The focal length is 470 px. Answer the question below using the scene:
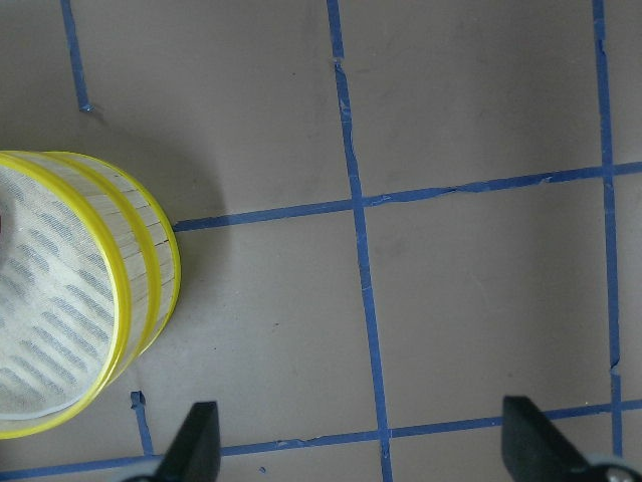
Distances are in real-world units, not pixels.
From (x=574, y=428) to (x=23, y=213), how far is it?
0.55m

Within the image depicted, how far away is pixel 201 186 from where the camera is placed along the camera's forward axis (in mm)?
444

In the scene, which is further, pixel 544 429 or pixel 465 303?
pixel 465 303

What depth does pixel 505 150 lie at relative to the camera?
0.43 meters

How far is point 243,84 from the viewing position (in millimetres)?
429

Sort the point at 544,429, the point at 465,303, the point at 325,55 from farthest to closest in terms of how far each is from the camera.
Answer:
the point at 465,303
the point at 325,55
the point at 544,429

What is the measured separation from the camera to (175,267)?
44.2cm

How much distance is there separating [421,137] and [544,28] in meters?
0.14

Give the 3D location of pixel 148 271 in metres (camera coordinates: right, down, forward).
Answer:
(-0.141, 0.025, 0.380)

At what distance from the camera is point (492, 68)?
0.42 meters

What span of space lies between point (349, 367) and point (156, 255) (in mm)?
216

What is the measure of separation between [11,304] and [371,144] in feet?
1.09

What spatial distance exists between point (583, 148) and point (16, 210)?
19.15 inches

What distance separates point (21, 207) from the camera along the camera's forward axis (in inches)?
14.07

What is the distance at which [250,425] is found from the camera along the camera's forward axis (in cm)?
48.1

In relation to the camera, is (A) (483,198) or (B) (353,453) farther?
(B) (353,453)

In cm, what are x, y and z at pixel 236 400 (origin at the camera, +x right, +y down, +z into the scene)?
(-8.6, 16.3, 47.7)

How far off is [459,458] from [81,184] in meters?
0.44

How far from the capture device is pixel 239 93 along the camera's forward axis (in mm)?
431

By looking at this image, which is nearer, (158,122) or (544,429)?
(544,429)

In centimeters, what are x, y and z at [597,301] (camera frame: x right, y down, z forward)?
(27.0, 5.9, 45.4)

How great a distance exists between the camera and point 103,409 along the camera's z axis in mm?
480

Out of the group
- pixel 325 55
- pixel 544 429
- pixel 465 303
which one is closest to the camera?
pixel 544 429
